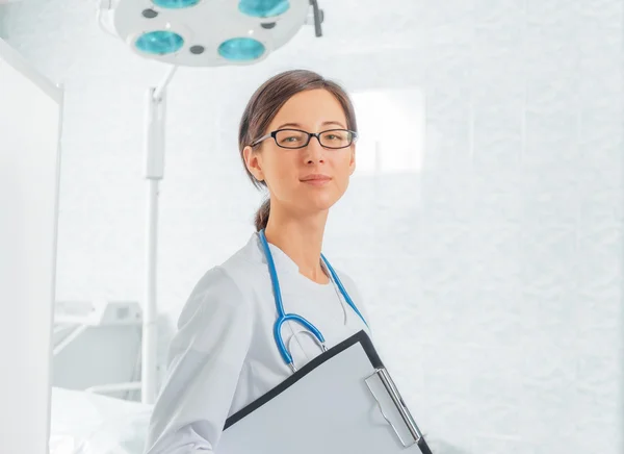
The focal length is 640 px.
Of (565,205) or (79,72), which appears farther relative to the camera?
(79,72)

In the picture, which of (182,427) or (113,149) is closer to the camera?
(182,427)

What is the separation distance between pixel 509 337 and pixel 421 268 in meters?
0.33

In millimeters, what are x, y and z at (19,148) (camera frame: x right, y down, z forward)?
(-242, -65, 528)

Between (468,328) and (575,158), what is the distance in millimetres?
591

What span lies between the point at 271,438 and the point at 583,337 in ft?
4.53

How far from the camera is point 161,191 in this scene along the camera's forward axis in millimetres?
2344

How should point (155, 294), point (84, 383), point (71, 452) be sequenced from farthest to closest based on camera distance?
point (84, 383) → point (155, 294) → point (71, 452)

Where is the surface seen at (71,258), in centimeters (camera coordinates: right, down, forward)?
(-93, 12, 247)

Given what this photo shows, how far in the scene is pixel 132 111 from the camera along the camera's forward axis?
240cm

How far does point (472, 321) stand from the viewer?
6.36 feet

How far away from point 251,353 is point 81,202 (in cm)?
189

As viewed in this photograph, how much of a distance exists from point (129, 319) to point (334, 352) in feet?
5.42

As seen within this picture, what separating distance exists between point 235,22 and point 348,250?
1.06 m

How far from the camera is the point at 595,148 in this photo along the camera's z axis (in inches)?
72.9

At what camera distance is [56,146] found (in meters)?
0.59

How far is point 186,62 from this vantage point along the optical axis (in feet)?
4.11

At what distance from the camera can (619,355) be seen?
1807 mm

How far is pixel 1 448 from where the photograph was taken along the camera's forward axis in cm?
51

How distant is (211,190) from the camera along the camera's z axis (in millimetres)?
2262

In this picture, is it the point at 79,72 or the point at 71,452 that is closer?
the point at 71,452

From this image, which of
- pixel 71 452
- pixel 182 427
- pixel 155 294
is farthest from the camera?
pixel 155 294

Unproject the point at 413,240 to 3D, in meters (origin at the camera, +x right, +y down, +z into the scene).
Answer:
(0.32, 0.04, 2.00)
